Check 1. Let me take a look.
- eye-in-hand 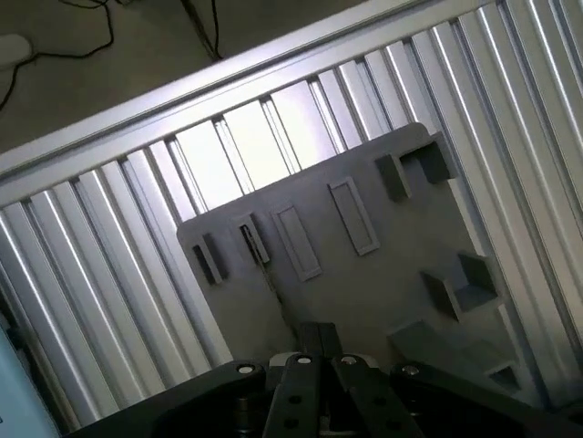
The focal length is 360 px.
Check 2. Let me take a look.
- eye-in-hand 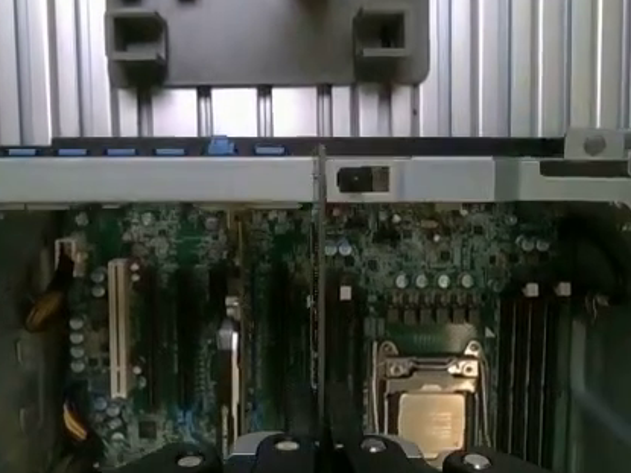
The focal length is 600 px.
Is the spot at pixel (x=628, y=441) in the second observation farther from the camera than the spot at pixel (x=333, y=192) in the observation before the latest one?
Yep.
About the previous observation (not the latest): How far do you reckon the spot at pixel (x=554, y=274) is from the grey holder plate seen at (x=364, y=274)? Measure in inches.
6.3in.
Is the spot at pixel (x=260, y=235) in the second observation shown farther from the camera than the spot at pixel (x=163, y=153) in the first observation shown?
Yep.
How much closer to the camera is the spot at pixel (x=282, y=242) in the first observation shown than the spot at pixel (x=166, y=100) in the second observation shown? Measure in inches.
4.4in.
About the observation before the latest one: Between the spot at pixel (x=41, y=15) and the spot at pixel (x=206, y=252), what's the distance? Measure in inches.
48.9in.
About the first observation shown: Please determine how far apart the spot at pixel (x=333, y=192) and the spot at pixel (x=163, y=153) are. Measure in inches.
5.2in.
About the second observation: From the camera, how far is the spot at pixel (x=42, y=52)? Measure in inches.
14.6in.
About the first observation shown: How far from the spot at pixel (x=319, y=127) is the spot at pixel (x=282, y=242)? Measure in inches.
3.7in.
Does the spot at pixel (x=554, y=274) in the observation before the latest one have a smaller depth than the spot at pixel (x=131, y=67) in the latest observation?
Yep.
